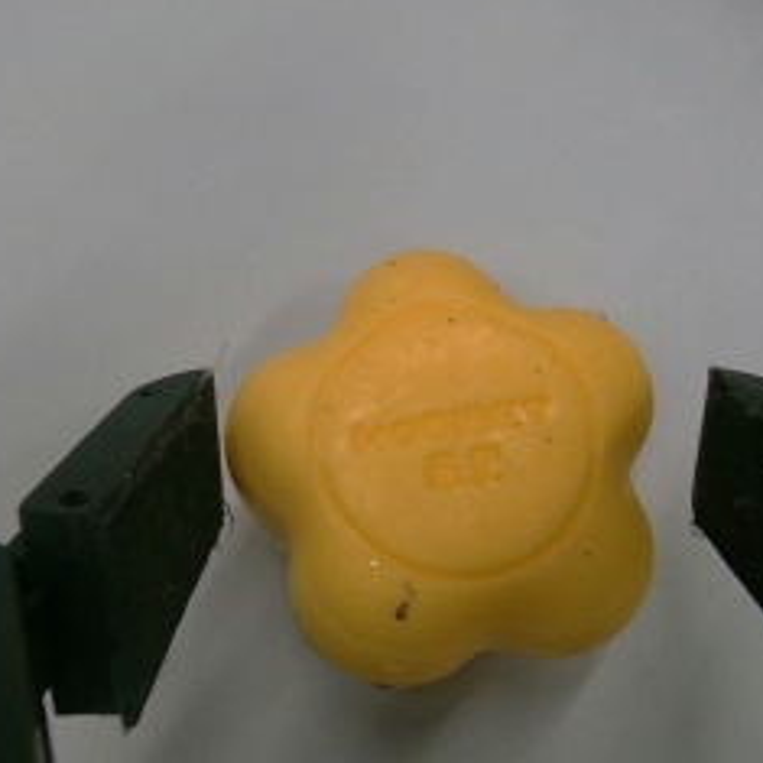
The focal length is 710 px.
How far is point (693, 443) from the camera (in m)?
0.133
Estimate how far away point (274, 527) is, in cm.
10.0
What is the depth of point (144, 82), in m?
0.163
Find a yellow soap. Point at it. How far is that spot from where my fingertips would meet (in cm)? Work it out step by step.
Where the fingertips would meet: pixel (443, 420), depth ≈ 11.4 cm
Yellow soap: pixel (436, 430), depth ≈ 9.7 cm
Ahead = object depth - fingertip depth = 9.7 - 11.4 = -1.7 cm
Right of the fingertips ≈ -0.2 cm
Down from the fingertips ≈ 0.0 cm
Straight-line distance = √(ahead² + right² + down²) = √((-1.7)² + (-0.2)² + 0.0²) = 1.7 cm
